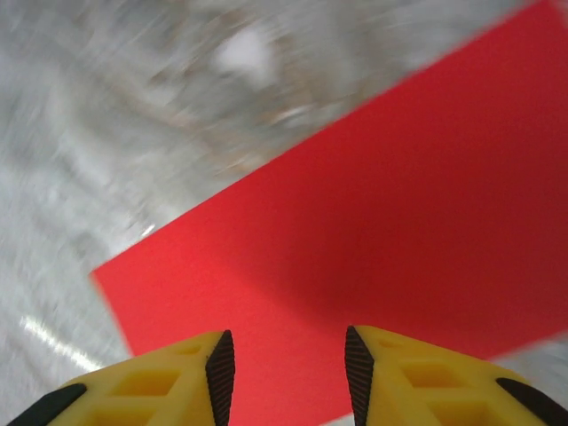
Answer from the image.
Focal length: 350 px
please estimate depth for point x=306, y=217 about 12.3 cm
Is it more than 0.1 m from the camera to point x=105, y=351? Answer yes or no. yes
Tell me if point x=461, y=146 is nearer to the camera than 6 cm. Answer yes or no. no
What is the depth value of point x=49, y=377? about 15.9 cm
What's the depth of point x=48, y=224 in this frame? about 14.8 cm
